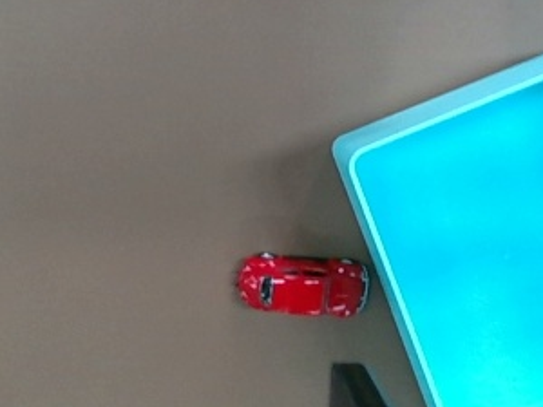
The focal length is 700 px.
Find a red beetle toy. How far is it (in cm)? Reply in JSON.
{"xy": [301, 284], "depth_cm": 57.4}
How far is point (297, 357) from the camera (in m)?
0.617
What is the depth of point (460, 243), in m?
0.603
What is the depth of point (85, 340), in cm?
61.1
